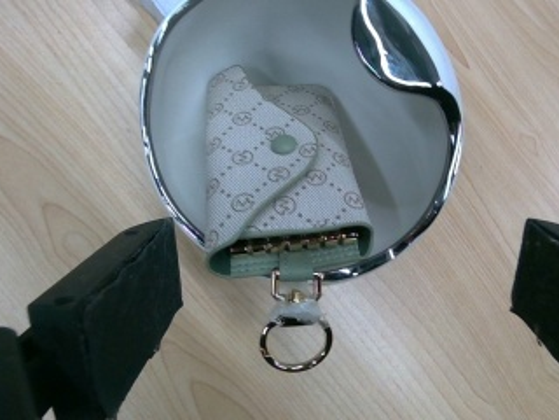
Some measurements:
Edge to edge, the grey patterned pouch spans 5.8 cm.
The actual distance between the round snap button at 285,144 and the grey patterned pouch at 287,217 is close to 3.3 cm.
